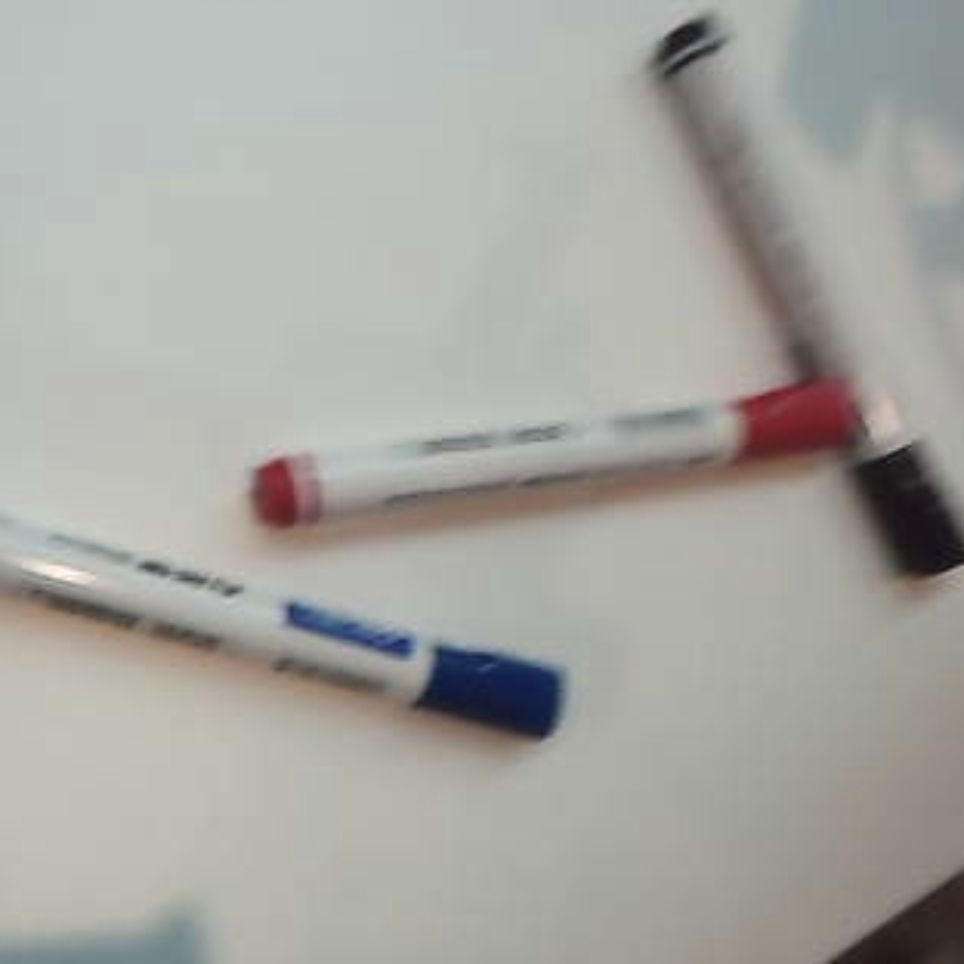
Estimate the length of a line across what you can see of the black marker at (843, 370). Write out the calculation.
Physical span ≈ 14.4 cm
Endpoints: (676, 28), (942, 572)
Span in pixels = √((942 - 676)² + (572 - 28)²) = 606 px
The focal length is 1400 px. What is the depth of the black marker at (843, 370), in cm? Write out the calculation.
Distance = focal length · physical span / span in pixels = 1400 · 14.4 / 606 = 33.3 cm
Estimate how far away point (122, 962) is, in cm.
27.5
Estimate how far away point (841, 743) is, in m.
0.332
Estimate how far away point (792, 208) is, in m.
0.351
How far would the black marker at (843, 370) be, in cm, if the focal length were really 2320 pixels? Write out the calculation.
Distance = focal length · physical span / span in pixels = 2320 · 14.4 / 606 = 55.1 cm
